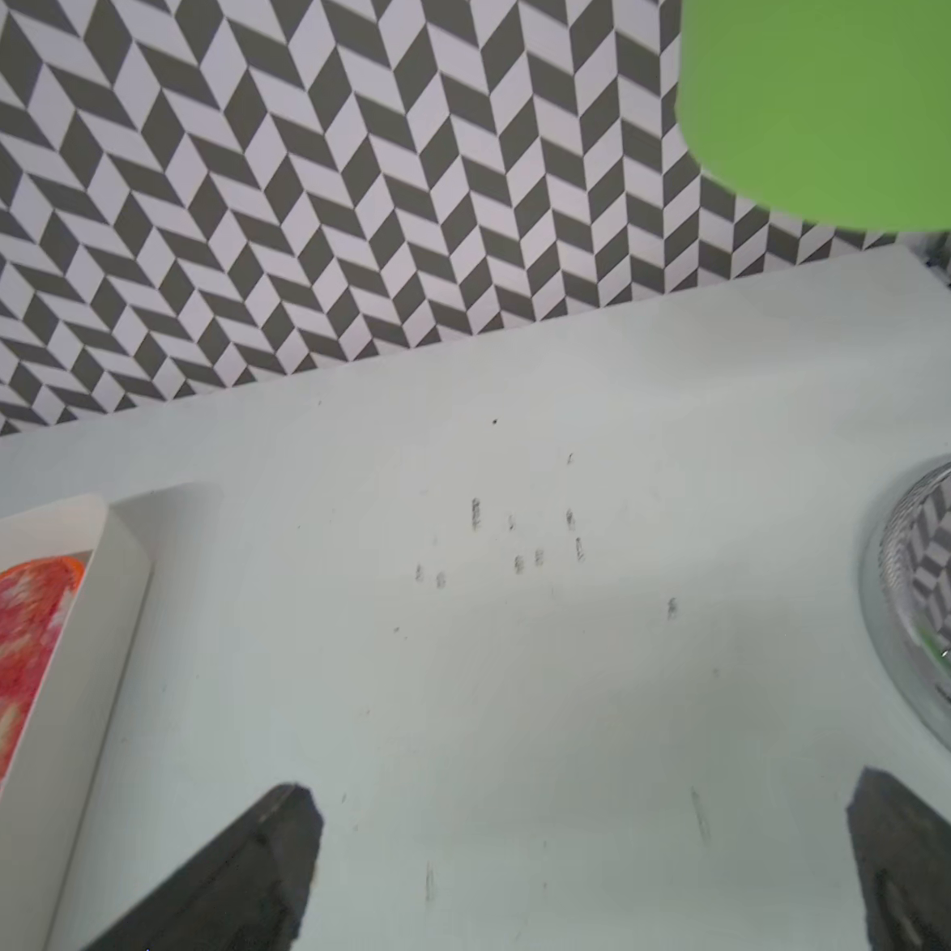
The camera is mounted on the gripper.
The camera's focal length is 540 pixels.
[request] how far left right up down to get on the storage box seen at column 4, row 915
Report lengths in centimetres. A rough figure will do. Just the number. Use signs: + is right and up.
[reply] (-19, -12)
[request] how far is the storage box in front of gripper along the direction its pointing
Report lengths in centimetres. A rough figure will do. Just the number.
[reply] 4
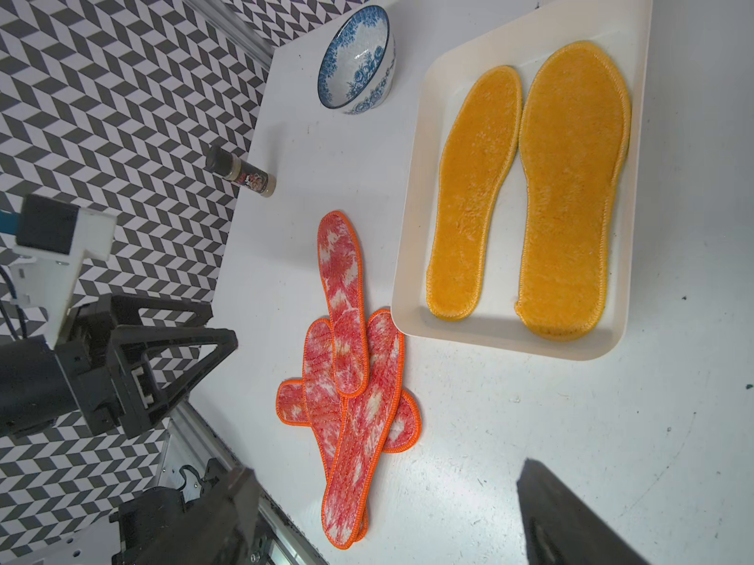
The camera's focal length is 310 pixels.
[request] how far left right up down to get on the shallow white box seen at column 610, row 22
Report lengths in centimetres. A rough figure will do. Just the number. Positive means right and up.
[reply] (20, 16)
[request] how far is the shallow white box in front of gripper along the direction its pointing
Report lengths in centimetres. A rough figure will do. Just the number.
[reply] 26
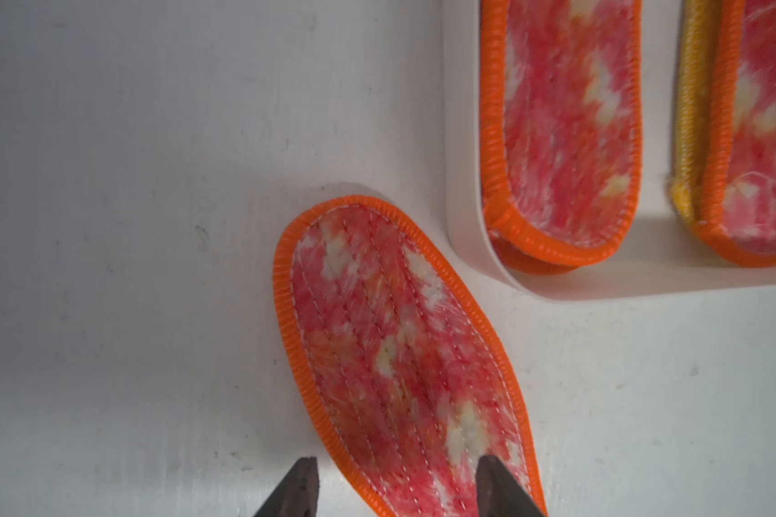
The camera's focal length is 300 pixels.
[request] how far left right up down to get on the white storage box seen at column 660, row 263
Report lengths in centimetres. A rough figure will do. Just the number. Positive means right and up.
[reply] (13, 3)
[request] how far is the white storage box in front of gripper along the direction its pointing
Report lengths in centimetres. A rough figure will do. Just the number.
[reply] 7
